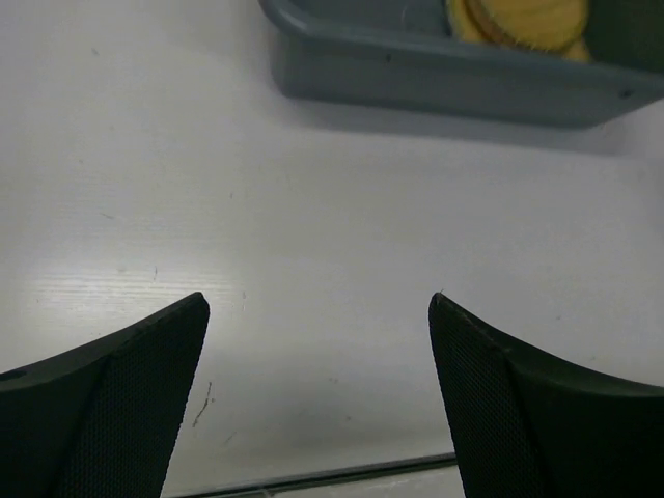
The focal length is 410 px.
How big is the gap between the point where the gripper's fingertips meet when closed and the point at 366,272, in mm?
291

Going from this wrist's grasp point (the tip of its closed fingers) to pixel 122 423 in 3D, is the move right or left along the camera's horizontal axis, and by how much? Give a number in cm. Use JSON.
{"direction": "left", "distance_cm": 4.1}

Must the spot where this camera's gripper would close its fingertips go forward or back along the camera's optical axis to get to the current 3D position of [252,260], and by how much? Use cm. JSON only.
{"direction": "forward", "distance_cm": 25.5}

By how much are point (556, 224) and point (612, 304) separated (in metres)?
0.129

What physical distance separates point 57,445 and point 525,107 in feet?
1.740

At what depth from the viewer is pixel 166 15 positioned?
42.9 cm

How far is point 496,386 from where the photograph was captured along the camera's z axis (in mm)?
88

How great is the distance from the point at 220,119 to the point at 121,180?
11.5 centimetres

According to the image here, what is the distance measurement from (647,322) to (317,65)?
537 mm

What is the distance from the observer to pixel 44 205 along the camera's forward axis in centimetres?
36.1

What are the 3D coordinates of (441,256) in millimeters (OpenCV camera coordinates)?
(125, 4, 467)

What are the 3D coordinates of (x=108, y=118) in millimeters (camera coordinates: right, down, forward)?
(-217, -130, 392)

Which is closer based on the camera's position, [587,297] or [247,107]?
[247,107]

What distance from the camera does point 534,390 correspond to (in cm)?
7.1

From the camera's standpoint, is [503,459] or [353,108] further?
[353,108]

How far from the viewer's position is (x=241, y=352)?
15.15 inches

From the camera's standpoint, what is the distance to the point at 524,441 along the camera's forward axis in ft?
0.250

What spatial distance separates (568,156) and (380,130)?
0.924ft

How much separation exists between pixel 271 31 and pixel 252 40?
4.9 cm

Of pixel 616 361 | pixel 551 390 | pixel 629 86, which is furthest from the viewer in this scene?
pixel 616 361

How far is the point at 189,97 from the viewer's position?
1.374ft

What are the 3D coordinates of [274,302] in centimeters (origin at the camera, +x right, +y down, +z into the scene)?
(-5.7, 4.9, 40.3)

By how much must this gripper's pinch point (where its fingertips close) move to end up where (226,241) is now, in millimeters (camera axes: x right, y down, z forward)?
(-98, -28, 252)

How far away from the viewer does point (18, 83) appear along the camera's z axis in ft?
1.229

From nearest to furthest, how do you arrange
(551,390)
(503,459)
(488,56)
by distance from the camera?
(551,390), (503,459), (488,56)

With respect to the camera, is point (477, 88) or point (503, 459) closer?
point (503, 459)

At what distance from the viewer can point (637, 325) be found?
0.534 meters
